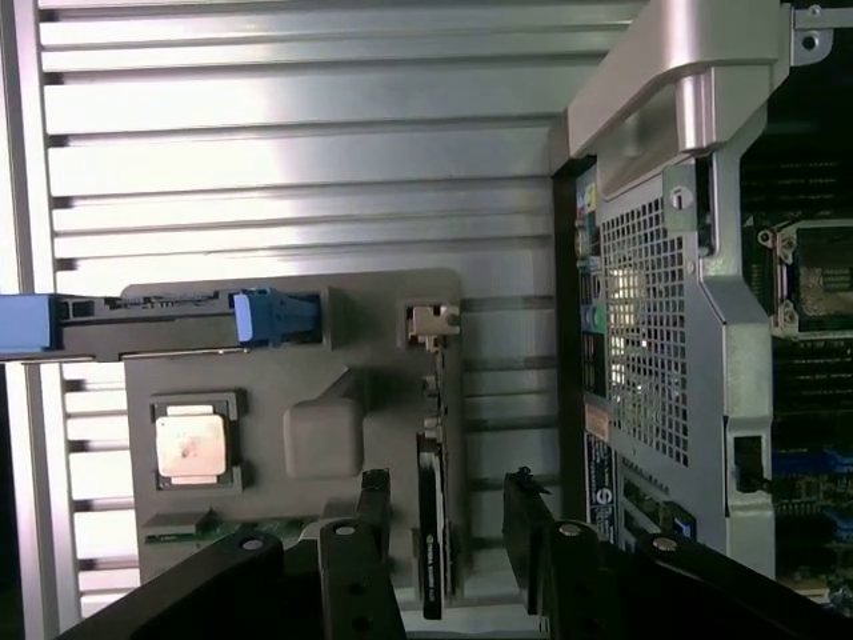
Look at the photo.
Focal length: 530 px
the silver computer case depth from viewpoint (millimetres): 230
